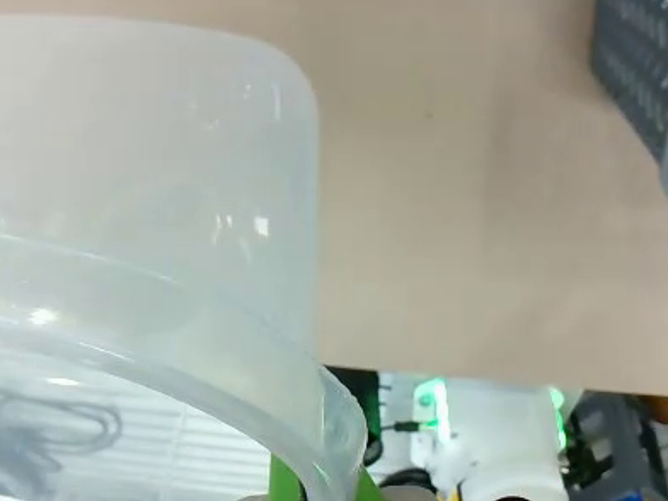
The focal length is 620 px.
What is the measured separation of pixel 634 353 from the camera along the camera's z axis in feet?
1.61

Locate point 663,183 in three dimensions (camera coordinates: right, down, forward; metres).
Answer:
(0.152, -0.034, 0.258)

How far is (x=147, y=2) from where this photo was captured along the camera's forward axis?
327 millimetres

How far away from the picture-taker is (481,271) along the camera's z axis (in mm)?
441

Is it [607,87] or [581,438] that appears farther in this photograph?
[581,438]

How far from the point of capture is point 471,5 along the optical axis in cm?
33.1

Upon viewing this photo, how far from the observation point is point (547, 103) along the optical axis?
0.36 metres

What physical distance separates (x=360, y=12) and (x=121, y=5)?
0.447 feet

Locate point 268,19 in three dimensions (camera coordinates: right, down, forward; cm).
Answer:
(-3.6, -13.2, 33.7)

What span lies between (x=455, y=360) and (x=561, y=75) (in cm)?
24.5

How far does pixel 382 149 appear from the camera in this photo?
1.266 feet

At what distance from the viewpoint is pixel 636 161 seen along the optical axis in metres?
0.39

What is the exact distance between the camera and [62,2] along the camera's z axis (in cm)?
32.2

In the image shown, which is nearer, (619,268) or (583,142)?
(583,142)

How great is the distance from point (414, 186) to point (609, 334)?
0.22 metres

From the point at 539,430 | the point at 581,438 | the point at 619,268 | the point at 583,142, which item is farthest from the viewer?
the point at 581,438

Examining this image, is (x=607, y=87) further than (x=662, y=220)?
No

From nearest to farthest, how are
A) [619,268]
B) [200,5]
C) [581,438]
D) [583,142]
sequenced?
[200,5] < [583,142] < [619,268] < [581,438]

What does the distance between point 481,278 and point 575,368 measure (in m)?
0.14

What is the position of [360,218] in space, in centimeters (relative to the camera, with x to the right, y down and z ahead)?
(1.8, -2.1, 41.6)

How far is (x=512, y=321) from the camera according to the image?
0.47 meters

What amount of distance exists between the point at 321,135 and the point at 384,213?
0.231 ft

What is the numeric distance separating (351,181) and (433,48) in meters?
0.10
